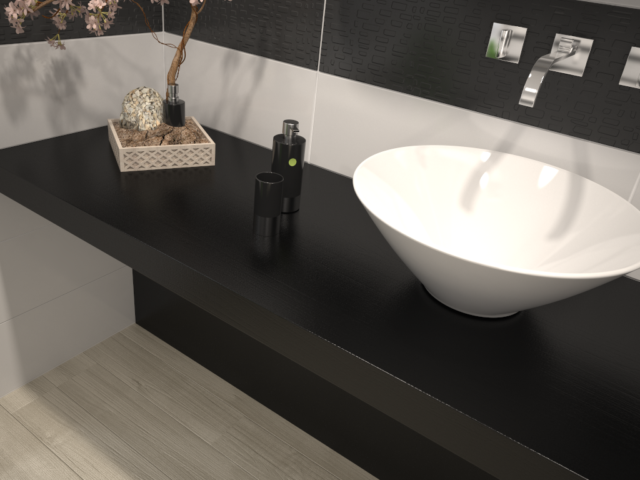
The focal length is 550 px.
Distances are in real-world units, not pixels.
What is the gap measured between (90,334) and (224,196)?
39.8 inches

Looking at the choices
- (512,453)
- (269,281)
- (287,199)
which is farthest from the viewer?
(287,199)

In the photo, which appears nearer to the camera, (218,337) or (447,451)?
(447,451)

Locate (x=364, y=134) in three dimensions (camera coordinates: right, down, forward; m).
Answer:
(0.13, -0.24, 1.55)

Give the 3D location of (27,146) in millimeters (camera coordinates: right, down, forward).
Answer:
(-839, -216, 1590)

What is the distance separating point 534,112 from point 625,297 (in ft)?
1.49

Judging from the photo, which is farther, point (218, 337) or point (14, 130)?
point (218, 337)

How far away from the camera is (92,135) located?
172cm

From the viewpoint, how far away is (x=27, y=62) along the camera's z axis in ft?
5.03

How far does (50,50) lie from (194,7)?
44 cm

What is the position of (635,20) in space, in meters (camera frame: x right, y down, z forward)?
(0.63, -0.40, 1.11)

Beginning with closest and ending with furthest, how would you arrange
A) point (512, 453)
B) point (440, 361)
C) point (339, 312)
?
point (512, 453) < point (440, 361) < point (339, 312)

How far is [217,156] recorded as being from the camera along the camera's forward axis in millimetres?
1672

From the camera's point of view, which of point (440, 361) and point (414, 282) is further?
point (414, 282)

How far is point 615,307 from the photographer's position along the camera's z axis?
1.15m

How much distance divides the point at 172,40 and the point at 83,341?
1136mm

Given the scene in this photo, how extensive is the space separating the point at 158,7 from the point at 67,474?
1.47 metres

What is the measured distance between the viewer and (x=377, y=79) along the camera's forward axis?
58.1 inches

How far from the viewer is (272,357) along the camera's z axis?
1.82 metres

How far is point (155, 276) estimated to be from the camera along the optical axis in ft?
3.95

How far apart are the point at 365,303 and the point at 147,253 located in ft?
1.58

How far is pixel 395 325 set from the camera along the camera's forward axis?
102cm

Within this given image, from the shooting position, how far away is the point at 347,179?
5.31 ft
